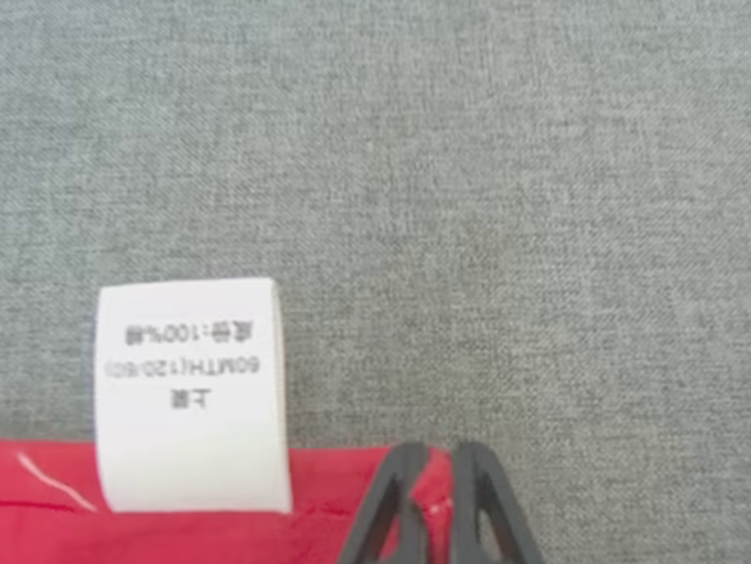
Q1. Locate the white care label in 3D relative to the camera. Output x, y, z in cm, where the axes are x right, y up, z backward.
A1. (-3.6, -0.2, -10.0)

